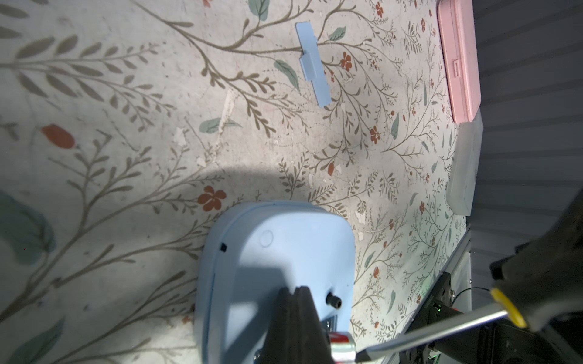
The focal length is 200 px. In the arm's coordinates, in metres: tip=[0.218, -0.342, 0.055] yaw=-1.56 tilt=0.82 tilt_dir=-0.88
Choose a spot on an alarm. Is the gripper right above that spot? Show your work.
Alarm: at (277, 249)
Spot straight below the gripper: (248, 269)
Error right in the picture ≈ -0.008 m, ignoring height (the point only appears right of the landing spot because of the viewpoint)
Error up in the picture ≈ 0.022 m
Picture right, in the arm's axes = (cos(yaw), sin(yaw)) = (cos(-1.56), sin(-1.56)) = (0.011, -1.000)
Picture up, in the arm's axes = (-sin(yaw), cos(yaw)) = (1.000, 0.011)
Move = error right · picture right + error up · picture up = -0.008 · (0.011, -1.000) + 0.022 · (1.000, 0.011) = (0.022, 0.008) m
New position = tip + move = (0.218, -0.342) + (0.022, 0.008) = (0.240, -0.334) m
Length of the move = √(0.022² + 0.008²) = 0.023 m
Lined up (within 0.02 m)? 0.023 ≥ 0.02, so no
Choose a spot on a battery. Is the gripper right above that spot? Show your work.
Battery: at (342, 343)
Spot straight below the gripper: (248, 269)
Error right in the picture ≈ 0.021 m
Error up in the picture ≈ -0.022 m
Picture right, in the arm's axes = (cos(yaw), sin(yaw)) = (cos(-1.56), sin(-1.56)) = (0.011, -1.000)
Picture up, in the arm's axes = (-sin(yaw), cos(yaw)) = (1.000, 0.011)
Move = error right · picture right + error up · picture up = 0.021 · (0.011, -1.000) + (-0.022) · (1.000, 0.011) = (-0.022, -0.021) m
New position = tip + move = (0.218, -0.342) + (-0.022, -0.021) = (0.196, -0.363) m
Length of the move = √((-0.022)² + (-0.021)²) = 0.030 m
Lined up (within 0.02 m)? 0.030 ≥ 0.02, so no
